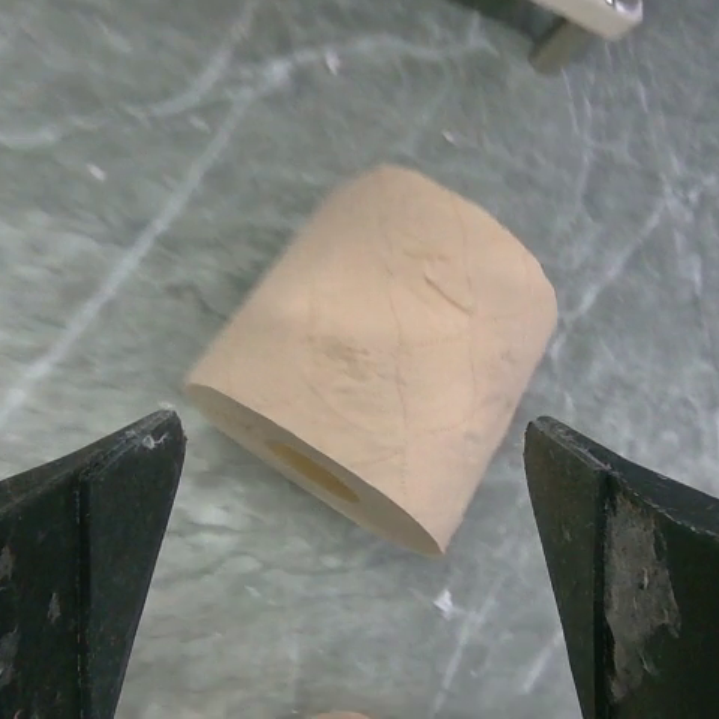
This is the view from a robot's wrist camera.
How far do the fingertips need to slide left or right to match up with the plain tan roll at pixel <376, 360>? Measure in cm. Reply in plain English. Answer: Measured left/right from the fingertips, the plain tan roll at pixel <376, 360> sits 0.3 centimetres right.
